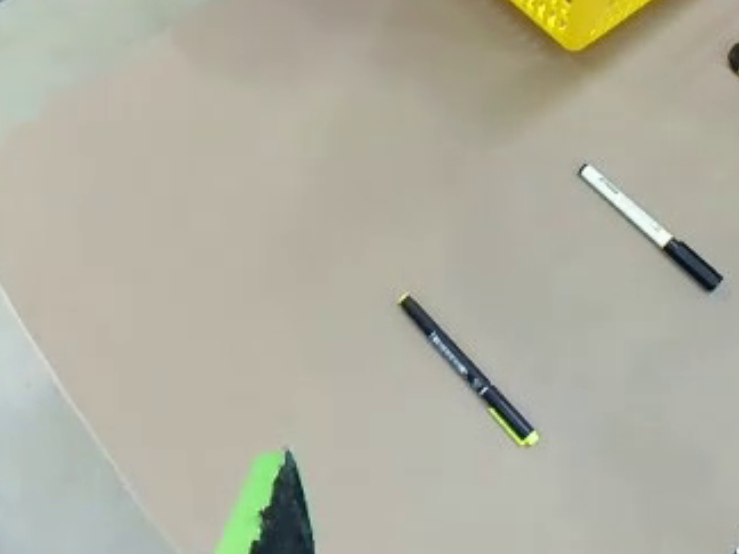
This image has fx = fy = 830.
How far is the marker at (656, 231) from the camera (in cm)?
63.6
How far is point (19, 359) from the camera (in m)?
1.332
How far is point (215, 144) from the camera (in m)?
0.606
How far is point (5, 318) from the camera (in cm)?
136.2
